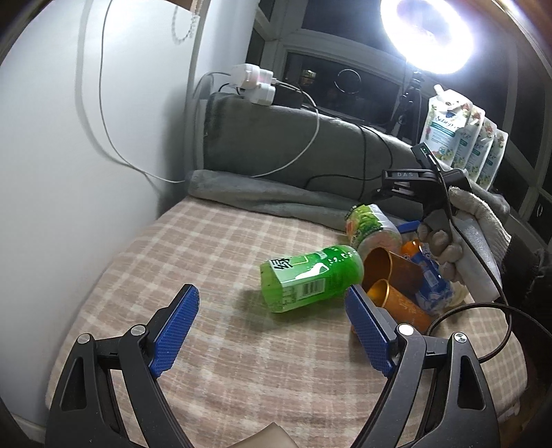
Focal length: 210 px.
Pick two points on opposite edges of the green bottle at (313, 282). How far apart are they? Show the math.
Real size ≈ 5.4 cm
Endpoints: (304, 254), (319, 301)
Size in pixels = √((319 - 304)² + (301 - 254)²) = 49 px
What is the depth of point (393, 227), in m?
0.274
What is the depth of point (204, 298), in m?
0.224
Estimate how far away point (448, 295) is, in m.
0.216
